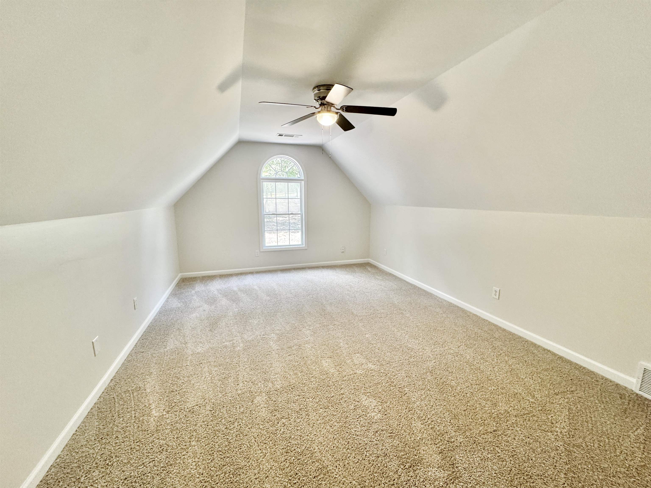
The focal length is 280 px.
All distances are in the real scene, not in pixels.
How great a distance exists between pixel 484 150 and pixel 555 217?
85cm

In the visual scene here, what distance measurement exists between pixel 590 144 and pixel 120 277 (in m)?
3.56

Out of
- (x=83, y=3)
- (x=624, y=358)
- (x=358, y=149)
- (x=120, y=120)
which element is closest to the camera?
(x=83, y=3)

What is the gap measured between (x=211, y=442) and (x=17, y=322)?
3.70 ft

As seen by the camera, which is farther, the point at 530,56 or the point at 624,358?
the point at 624,358

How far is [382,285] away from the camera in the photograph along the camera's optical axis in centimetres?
436

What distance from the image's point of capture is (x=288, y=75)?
221 centimetres

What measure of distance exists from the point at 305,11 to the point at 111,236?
2163mm

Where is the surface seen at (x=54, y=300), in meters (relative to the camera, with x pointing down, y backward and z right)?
(0.31, -1.57, -1.51)

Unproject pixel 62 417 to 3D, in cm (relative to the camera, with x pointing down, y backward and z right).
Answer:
(97, -158, -147)

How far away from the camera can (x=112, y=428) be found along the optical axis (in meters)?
1.69

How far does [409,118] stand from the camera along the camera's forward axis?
270 cm

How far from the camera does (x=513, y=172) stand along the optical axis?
2.33 m

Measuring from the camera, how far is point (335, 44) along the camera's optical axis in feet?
5.79

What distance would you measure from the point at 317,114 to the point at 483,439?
2558 mm

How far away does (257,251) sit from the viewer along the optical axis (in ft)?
16.8

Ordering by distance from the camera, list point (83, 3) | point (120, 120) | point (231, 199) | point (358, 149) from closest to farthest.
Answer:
point (83, 3) < point (120, 120) < point (358, 149) < point (231, 199)

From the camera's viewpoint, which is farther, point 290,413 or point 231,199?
point 231,199

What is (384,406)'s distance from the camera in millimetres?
1856

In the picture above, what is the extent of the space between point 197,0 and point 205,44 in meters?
0.34

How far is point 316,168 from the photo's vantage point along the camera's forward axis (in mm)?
5188

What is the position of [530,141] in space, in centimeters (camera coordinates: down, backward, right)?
(-72, -198, 145)
